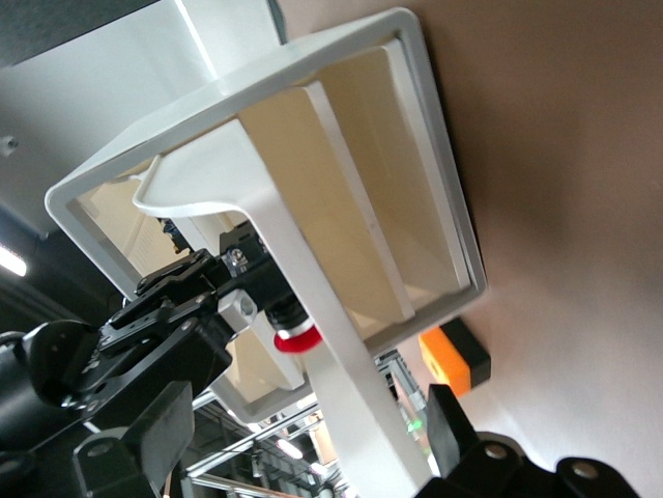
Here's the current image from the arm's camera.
The off-center distance of the red button located at <297, 338> from the gripper centerline is 17 mm left.
The along-axis distance from the fingertips to the handle strip located at <311, 311> works out to 40 mm.
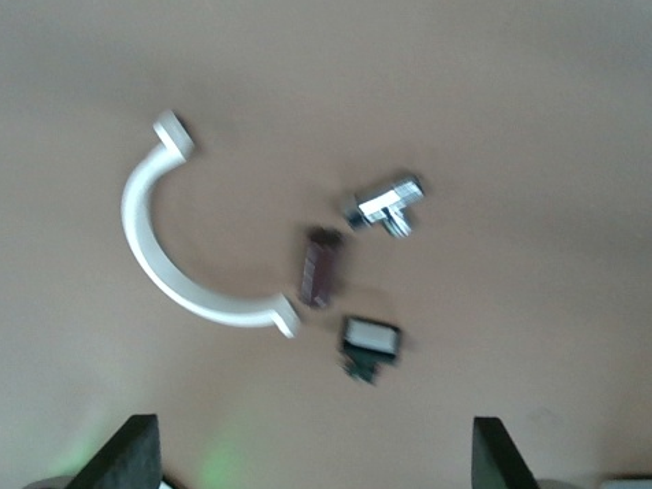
The off-center distance of the white curved bracket from the gripper centerline is 152 mm left.
The along-axis distance from the fingertips to the white curved bracket works out to 284 mm.
